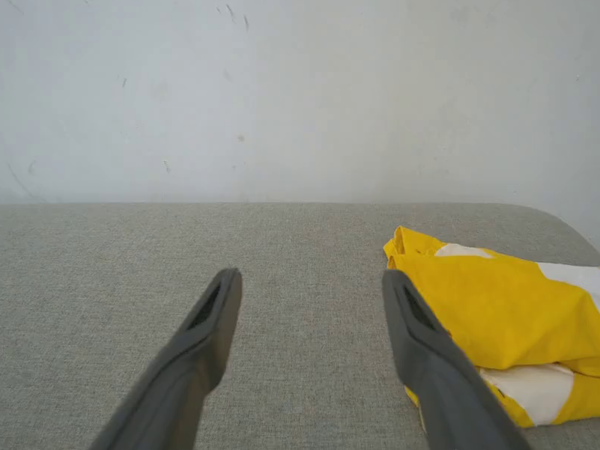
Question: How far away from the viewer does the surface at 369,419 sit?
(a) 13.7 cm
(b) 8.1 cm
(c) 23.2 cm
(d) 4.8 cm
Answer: c

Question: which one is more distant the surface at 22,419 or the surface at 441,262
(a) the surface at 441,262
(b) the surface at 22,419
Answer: a

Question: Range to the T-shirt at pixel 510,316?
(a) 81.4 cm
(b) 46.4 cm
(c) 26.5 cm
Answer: c

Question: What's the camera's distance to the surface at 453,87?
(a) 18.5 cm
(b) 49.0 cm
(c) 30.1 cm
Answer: b

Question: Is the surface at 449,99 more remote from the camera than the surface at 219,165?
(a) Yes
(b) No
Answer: b

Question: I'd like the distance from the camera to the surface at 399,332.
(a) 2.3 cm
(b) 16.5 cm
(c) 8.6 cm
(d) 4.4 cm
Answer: c

